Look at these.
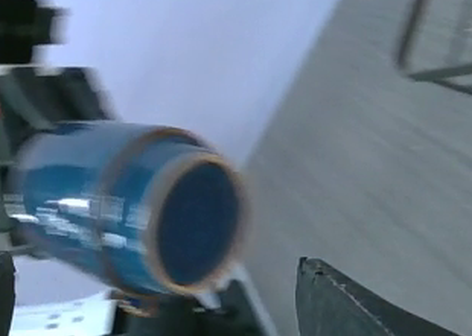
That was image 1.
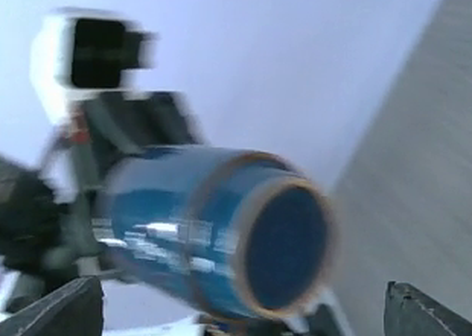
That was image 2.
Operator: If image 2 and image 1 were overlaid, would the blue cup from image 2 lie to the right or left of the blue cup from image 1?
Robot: right
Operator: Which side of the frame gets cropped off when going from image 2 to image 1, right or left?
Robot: left
